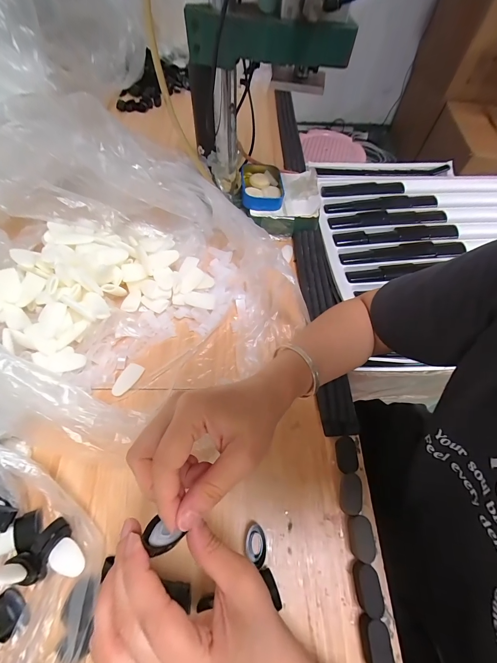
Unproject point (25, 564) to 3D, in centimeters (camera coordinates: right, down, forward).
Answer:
(-20.1, 21.0, 25.6)

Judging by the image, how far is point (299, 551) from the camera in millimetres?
280

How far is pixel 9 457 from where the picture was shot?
0.265m

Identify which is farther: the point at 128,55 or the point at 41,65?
the point at 128,55

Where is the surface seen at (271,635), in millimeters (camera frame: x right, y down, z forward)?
(14, 187, 175)

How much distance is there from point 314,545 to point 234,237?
15.91 inches

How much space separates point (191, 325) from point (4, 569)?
295 millimetres

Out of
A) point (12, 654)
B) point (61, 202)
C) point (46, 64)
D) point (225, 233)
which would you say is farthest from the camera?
point (46, 64)

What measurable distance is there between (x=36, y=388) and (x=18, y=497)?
113mm

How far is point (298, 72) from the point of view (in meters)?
0.343

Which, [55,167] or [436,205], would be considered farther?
[436,205]

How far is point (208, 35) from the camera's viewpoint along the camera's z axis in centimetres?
31.0

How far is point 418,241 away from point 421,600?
1.809 ft

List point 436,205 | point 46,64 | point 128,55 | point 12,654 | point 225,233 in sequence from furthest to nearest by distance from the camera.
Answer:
point 128,55 > point 436,205 > point 46,64 > point 225,233 > point 12,654

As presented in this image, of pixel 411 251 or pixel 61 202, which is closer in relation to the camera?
pixel 61 202

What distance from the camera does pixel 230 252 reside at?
18.26 inches

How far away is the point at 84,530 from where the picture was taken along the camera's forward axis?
0.271 meters

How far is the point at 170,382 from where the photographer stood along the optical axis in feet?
1.182

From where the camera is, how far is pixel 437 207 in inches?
24.00

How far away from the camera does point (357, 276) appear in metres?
0.496

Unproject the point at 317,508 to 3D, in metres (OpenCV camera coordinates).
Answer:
(0.073, 0.187, 0.300)

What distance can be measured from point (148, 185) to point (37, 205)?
0.142 m

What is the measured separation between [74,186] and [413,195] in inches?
25.56
